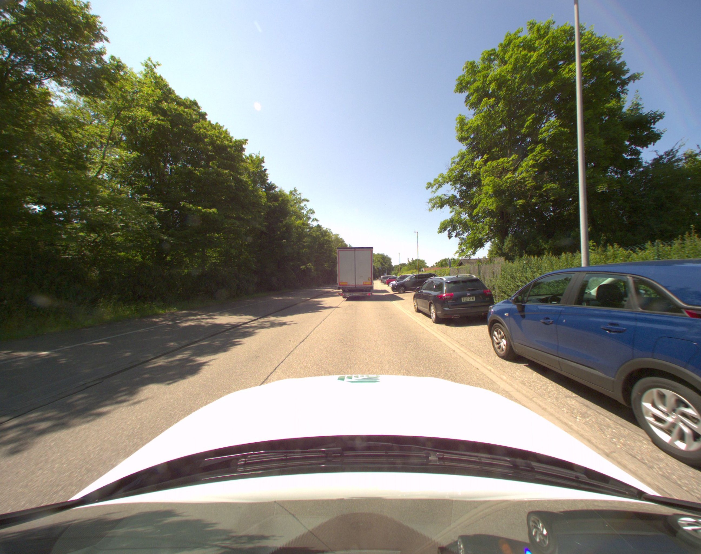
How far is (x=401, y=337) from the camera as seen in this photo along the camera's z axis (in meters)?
6.61

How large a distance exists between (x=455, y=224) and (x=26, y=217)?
2054 cm

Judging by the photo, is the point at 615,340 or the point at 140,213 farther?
the point at 140,213

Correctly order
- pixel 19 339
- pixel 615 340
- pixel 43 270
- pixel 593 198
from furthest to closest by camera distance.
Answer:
pixel 593 198 > pixel 43 270 > pixel 19 339 > pixel 615 340

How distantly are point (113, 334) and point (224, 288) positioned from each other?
1078cm

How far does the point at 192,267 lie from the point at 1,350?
14.4m

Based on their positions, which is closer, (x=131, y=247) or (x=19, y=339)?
(x=19, y=339)

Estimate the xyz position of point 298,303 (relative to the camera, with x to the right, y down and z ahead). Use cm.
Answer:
(-404, 195, 1879)

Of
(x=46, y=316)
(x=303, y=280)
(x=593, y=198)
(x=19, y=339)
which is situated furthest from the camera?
(x=303, y=280)

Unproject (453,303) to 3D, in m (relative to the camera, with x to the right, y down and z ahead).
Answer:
(2.94, 0.83, 7.83)

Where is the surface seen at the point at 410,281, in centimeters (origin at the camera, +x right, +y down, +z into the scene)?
(513, 56, 2426)

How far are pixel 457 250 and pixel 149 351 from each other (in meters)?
16.8

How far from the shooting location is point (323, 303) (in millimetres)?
17636

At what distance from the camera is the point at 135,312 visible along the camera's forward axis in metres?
11.6

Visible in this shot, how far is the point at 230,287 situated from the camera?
19.1 metres

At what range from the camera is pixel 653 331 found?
2.22m

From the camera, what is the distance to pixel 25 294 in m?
8.98

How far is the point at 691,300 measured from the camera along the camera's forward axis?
206 centimetres

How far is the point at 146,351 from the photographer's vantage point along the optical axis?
6188 millimetres

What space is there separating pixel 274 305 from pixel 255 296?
22.1 ft

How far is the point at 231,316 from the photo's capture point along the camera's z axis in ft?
39.0

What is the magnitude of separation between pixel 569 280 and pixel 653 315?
3.46 feet
